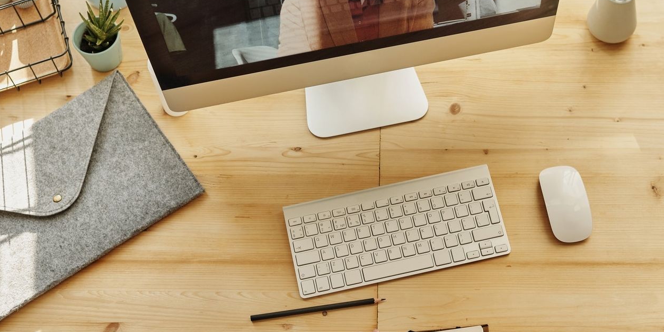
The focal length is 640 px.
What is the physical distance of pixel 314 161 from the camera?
0.90 m

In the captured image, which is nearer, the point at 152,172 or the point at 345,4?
the point at 345,4

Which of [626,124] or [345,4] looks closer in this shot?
[345,4]

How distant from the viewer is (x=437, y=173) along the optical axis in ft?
2.88

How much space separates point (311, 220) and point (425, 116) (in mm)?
235

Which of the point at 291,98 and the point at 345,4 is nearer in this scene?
the point at 345,4

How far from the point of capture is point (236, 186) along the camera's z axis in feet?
2.94

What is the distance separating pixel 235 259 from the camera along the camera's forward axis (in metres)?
0.84

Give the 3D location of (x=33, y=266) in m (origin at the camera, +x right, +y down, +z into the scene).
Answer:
(-0.38, 0.13, 0.83)

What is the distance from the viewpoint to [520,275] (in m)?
0.80

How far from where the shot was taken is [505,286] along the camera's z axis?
794 mm

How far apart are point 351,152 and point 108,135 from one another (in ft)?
1.11

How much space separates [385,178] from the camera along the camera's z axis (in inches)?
34.7

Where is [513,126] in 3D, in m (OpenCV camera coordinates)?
(0.26, -0.06, 0.91)

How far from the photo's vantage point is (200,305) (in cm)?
82

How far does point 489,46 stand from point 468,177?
0.18 meters

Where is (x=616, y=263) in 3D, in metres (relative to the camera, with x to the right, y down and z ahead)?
(0.37, 0.13, 0.80)

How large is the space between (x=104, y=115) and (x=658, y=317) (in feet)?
2.60

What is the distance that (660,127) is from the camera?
2.92 ft

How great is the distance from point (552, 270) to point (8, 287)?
0.69 meters

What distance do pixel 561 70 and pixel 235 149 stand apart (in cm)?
50
